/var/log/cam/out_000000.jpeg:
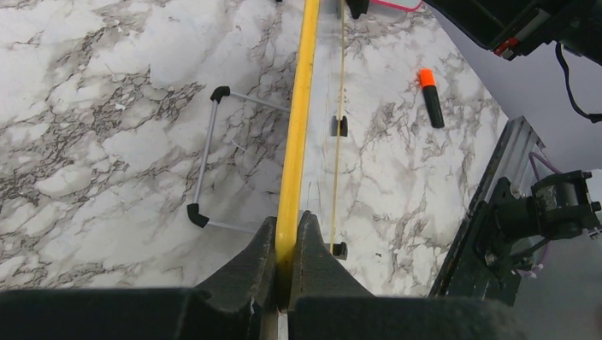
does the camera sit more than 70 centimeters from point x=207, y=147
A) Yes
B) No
B)
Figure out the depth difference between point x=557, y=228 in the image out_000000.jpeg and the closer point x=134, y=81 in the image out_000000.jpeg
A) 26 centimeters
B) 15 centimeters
B)
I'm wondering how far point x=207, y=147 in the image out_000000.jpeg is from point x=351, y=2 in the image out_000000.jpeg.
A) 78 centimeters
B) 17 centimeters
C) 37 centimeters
C)
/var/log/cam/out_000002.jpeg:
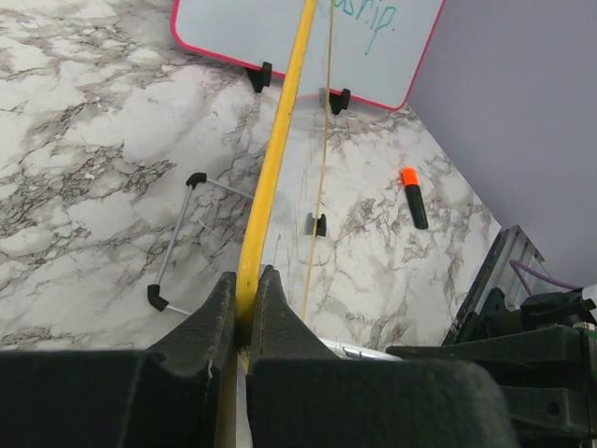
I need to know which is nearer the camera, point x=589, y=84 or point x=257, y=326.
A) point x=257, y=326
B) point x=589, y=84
A)
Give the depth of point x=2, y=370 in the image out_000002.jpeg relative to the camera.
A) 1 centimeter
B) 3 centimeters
B)
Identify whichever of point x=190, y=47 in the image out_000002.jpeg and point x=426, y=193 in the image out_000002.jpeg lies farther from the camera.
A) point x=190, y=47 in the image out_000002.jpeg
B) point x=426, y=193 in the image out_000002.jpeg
B)
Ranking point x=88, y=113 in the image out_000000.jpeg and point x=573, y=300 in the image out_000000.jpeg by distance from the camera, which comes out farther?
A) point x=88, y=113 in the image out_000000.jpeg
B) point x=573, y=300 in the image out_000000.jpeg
B)
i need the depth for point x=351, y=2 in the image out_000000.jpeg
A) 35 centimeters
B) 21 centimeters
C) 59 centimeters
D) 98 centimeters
C)
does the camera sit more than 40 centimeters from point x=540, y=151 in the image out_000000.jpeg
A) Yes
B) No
A)
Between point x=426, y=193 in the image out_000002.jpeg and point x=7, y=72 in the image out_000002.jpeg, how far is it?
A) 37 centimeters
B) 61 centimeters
B)
